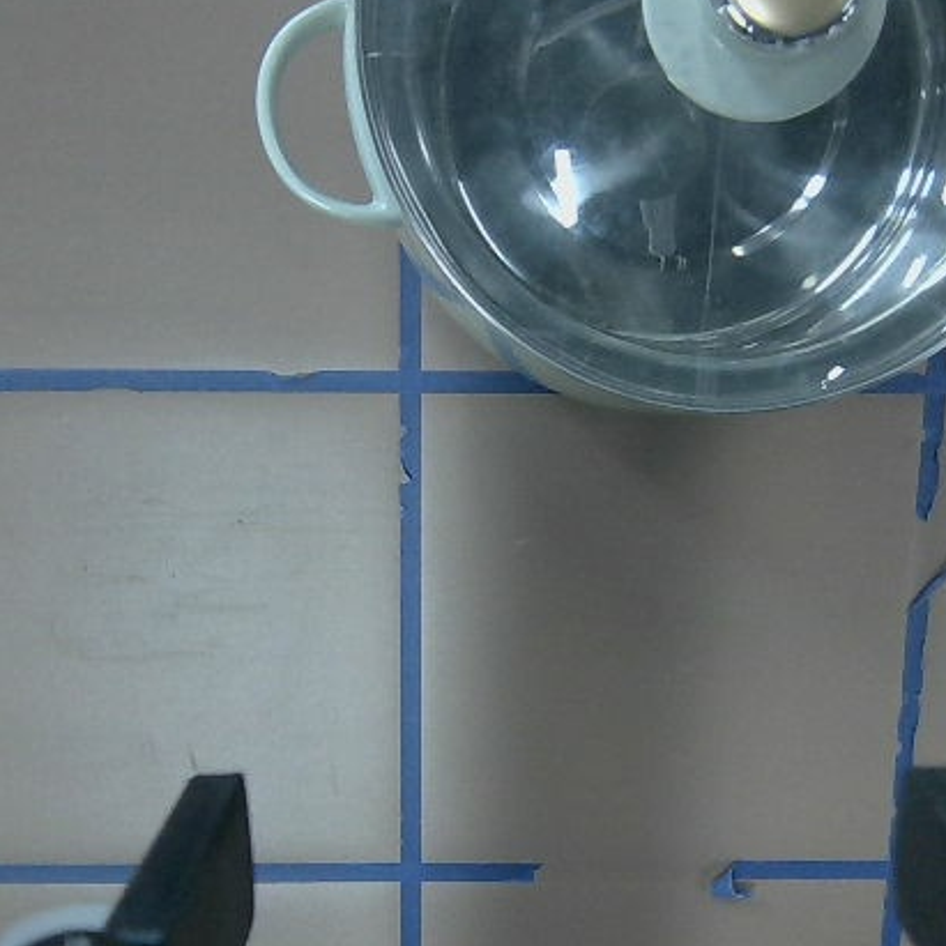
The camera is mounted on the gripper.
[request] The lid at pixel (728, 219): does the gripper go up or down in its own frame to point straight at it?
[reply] The gripper should go up.
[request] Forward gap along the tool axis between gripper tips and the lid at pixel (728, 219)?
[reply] Approximately 305 millimetres.
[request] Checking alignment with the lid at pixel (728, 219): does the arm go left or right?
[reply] Confirmed: right.
